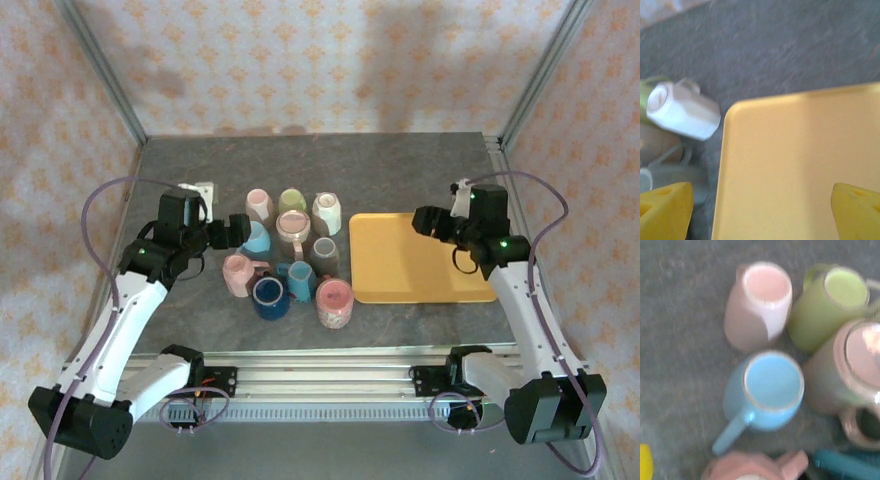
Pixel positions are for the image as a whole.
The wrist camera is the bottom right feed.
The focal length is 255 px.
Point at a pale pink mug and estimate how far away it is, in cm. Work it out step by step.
Location: (756, 306)
Edge pixels: (729, 298), (788, 317)
Apparent span = √((788 - 729)² + (317 - 298)²) = 62 px
Actual span ≈ 6.9 cm
Distance from the camera = focal length × actual span / apparent span = 255 × 6.9 / 62 = 28.4 cm
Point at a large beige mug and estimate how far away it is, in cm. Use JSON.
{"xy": [864, 364], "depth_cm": 23.8}
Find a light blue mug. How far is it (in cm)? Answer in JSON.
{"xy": [764, 390], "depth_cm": 22.3}
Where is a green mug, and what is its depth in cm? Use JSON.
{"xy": [825, 306], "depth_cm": 28.1}
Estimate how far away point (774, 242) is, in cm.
42.0
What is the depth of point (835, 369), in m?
0.242
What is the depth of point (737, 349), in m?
0.343
